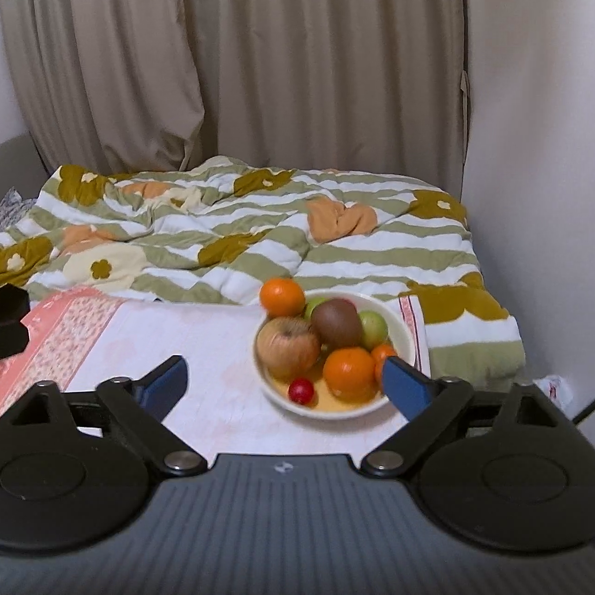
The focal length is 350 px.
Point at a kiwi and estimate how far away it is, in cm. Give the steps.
Pixel: (335, 320)
Opposite edges: (327, 301), (346, 347)
Apparent size = √((346 - 327)² + (347 - 301)²) = 50 px
Physical size ≈ 5.6 cm
Distance from the camera = focal length × physical size / apparent size = 350 × 5.6 / 50 = 39.2 cm
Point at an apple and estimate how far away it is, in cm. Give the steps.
Pixel: (373, 324)
Opposite edges: (371, 310), (376, 346)
Apparent size = √((376 - 371)² + (346 - 310)²) = 36 px
Physical size ≈ 4.3 cm
Distance from the camera = focal length × physical size / apparent size = 350 × 4.3 / 36 = 41.8 cm
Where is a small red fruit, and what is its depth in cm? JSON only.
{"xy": [301, 387], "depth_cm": 36.1}
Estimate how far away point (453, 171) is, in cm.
125.8
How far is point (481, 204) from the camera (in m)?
1.084
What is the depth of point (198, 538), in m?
0.038
